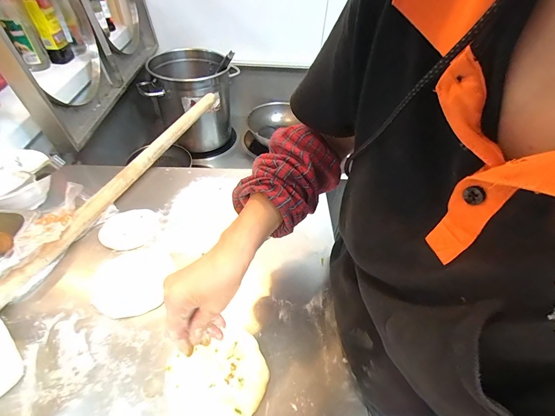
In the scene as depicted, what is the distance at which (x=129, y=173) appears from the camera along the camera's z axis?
24.69 inches

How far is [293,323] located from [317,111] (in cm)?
31.8

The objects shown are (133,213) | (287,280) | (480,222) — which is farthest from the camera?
(133,213)

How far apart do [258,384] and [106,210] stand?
43.2cm

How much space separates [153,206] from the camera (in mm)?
594

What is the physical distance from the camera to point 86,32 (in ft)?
3.324

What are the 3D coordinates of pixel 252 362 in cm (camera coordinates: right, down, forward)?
(-3.4, 21.1, 39.8)

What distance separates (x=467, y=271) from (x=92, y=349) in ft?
1.547

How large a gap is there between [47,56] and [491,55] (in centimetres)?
112.6

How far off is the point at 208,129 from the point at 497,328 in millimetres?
1224

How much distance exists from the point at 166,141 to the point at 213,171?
146 millimetres

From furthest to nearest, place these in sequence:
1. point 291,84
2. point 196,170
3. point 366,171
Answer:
point 291,84, point 196,170, point 366,171

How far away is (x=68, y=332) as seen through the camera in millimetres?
424

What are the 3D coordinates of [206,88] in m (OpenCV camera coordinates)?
(-0.261, -0.439, 1.066)

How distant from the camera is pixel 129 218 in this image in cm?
55.1

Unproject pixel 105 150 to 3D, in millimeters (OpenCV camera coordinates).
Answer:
(-750, -249, 1267)

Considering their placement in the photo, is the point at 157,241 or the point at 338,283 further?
the point at 157,241

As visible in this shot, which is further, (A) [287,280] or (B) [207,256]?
(A) [287,280]

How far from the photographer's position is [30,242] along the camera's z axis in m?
0.419

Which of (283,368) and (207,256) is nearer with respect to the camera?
(207,256)

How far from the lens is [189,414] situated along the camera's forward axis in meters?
0.361

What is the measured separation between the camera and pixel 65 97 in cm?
95.9

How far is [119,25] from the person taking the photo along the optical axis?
1.144m
